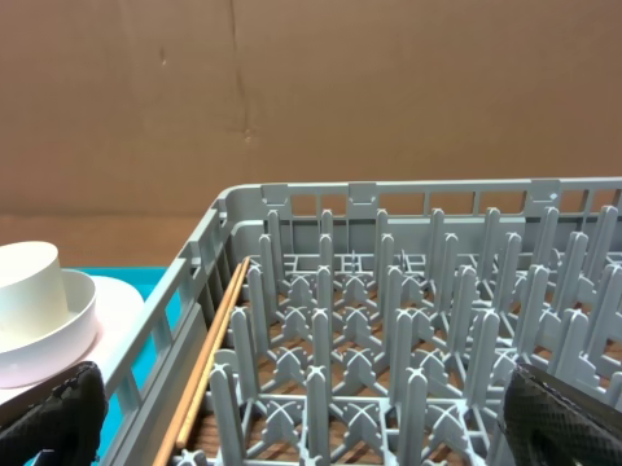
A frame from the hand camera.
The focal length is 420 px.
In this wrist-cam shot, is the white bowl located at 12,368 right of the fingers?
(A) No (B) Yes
(A) No
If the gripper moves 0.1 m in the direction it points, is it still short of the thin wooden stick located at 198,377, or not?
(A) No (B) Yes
(B) Yes
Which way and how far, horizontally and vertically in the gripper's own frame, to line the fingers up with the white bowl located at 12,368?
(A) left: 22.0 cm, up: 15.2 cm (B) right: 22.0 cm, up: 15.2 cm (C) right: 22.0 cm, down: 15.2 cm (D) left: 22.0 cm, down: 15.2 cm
(D) left: 22.0 cm, down: 15.2 cm
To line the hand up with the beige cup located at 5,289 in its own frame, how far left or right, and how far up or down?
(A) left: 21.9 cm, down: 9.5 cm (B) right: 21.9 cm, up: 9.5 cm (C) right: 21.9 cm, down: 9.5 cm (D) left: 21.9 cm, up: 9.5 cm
(A) left: 21.9 cm, down: 9.5 cm
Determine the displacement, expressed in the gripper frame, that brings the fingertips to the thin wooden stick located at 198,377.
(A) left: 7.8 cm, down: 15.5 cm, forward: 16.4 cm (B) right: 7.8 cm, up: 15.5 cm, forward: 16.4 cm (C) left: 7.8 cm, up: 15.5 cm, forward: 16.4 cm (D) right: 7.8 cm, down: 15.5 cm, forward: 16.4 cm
(A) left: 7.8 cm, down: 15.5 cm, forward: 16.4 cm
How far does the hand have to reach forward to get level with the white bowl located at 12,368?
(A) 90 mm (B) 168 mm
(B) 168 mm
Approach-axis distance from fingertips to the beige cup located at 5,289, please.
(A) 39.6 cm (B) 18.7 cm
(B) 18.7 cm
